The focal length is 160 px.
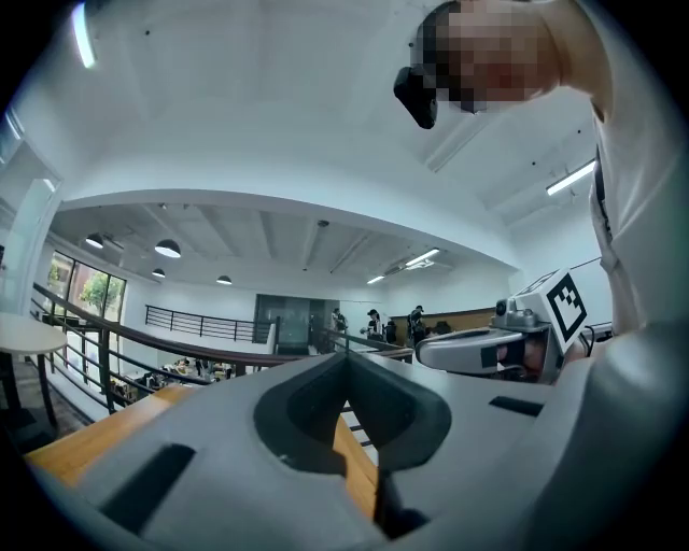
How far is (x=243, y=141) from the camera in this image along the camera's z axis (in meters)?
1.251

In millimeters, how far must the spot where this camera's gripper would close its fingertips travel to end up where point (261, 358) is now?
1115

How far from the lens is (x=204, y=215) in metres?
3.248

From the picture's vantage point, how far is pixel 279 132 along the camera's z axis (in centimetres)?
140.6

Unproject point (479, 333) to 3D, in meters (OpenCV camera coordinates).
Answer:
(0.166, 0.074, 0.157)

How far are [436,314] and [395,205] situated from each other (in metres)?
4.975

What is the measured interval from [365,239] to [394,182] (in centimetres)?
278.2

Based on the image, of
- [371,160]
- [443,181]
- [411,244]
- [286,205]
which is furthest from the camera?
[411,244]

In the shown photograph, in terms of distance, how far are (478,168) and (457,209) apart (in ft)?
3.288

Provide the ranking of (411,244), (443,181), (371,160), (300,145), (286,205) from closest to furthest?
(286,205), (300,145), (371,160), (443,181), (411,244)

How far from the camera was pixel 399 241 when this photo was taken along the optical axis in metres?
4.576

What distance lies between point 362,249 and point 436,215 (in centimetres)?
336.5

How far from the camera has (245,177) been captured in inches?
45.73

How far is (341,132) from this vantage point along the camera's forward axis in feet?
5.487

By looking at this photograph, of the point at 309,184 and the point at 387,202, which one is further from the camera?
the point at 387,202

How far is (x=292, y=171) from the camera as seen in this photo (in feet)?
4.340

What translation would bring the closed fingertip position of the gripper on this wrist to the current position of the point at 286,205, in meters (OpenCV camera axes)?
(-0.485, -0.631, 1.169)

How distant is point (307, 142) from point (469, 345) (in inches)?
82.27

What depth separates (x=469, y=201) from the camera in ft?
7.670

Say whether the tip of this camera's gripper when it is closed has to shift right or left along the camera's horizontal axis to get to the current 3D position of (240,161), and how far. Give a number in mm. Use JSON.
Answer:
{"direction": "left", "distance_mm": 958}

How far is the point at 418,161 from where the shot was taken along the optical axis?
80.75 inches

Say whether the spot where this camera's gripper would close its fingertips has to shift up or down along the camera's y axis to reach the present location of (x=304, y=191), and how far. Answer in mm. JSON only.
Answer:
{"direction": "up", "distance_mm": 764}

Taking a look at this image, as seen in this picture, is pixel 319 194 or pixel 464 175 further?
pixel 464 175

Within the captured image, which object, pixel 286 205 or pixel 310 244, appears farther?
pixel 310 244

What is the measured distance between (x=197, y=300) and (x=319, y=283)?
496.6 cm

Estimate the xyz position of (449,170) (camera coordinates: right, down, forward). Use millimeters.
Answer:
(1797, -1735, 2188)

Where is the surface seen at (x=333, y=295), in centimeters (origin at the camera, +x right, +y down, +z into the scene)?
(-40.0, 90.3, 643.1)
